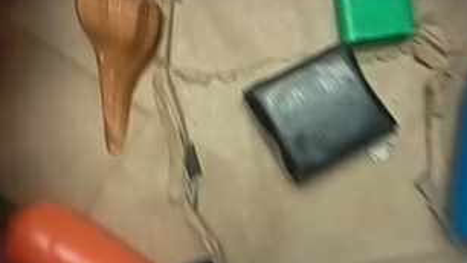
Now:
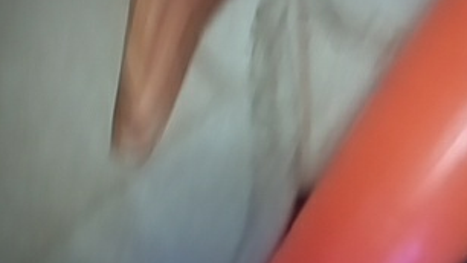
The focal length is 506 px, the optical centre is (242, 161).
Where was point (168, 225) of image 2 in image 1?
[141, 174]
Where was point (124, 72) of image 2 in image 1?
[107, 120]
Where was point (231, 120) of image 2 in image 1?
[153, 127]
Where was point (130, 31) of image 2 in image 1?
[105, 104]
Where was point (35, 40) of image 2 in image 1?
[69, 117]
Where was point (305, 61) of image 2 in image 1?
[175, 96]
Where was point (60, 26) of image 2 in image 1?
[77, 109]
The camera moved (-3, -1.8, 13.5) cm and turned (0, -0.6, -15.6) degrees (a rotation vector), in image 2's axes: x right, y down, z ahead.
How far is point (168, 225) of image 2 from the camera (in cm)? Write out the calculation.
Same point in image 1: (141, 174)
Lens distortion: small
With the camera's turn undone = (141, 174) rotated by (0, 0.6, 15.6) degrees = (147, 147)
Parallax in y = 147 - 225 = -78 px
Pixels from centre = 147 - 161 = -14 px
Depth = (focal length · move down - pixels from centre · move ahead) / parallax = (506 · (-1.8) - (-14) · 13.5) / (-78) = (-910.8 - (-189)) / (-78) = -721.8 / (-78) = 9.3 cm
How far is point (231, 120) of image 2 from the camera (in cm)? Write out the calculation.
Same point in image 1: (153, 127)
Lens distortion: small
With the camera's turn undone = (153, 127) rotated by (0, 0.6, 15.6) degrees = (171, 105)
Parallax in x = 171 - 231 = -60 px
Pixels from centre = 171 - 242 = -71 px
Depth = (focal length · move right - pixels from centre · move ahead) / parallax = (506 · (-3) - (-71) · 13.5) / (-60) = (-1518 - (-958.5)) / (-60) = -559.5 / (-60) = 9.3 cm
